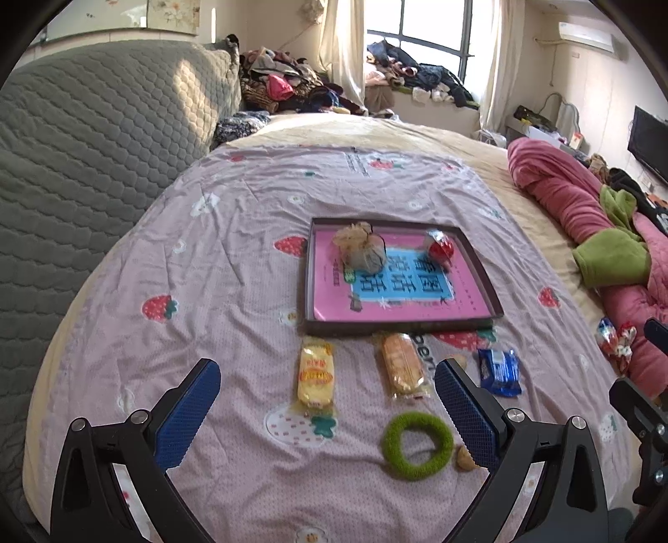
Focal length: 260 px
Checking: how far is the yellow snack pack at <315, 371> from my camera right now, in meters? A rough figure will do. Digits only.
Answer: 0.28
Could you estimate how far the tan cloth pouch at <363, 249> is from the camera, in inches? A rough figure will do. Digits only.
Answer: 16
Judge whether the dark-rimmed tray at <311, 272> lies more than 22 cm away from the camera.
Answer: yes
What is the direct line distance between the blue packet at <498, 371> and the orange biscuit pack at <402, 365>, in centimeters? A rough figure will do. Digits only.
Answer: 14
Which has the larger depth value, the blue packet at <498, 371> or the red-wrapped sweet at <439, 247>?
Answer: red-wrapped sweet
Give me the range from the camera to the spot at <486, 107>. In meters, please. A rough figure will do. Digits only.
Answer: 1.93
